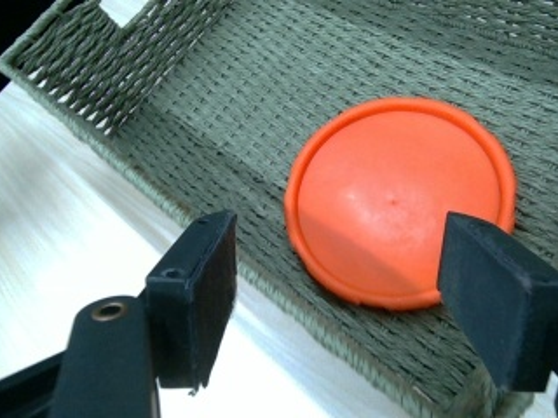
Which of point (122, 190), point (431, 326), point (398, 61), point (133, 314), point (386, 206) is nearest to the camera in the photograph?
point (133, 314)

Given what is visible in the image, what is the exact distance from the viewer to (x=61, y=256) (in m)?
0.37

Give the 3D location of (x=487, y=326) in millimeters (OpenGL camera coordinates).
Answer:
(44, -25, -77)

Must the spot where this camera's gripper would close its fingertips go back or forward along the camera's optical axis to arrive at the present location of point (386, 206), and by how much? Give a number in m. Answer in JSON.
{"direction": "forward", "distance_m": 0.142}

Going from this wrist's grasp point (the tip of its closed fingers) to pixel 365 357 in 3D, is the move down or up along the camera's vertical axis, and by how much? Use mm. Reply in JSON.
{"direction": "down", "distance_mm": 47}

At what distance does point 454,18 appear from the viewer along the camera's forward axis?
0.975ft

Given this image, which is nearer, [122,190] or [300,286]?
[300,286]

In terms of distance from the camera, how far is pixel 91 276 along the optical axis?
1.136ft

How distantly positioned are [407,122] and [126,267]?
0.26m

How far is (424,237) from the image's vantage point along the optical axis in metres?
0.24

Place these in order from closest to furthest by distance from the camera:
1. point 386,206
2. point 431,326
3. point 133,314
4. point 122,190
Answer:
point 133,314, point 431,326, point 386,206, point 122,190

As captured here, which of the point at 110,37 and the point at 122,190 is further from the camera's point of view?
the point at 122,190

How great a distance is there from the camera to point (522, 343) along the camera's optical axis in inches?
2.65

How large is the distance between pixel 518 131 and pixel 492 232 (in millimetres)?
216

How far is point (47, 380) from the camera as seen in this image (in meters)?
0.07

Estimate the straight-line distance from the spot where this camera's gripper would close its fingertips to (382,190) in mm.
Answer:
158

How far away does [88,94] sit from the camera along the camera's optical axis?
350 mm

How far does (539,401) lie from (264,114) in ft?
0.93

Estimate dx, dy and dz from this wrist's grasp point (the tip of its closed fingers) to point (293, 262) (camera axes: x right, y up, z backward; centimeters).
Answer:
(-0.4, -3.2, -16.6)

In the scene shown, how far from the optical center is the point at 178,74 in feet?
1.30

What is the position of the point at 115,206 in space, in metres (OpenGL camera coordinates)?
(-0.153, 0.002, -0.366)

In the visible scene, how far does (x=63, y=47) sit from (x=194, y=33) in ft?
0.41

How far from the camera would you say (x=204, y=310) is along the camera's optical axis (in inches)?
3.02

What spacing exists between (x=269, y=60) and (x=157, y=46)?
4.28 inches

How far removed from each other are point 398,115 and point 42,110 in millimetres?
419

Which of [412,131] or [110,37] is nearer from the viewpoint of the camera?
[412,131]

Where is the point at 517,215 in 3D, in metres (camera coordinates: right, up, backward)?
(0.154, -0.004, -0.236)
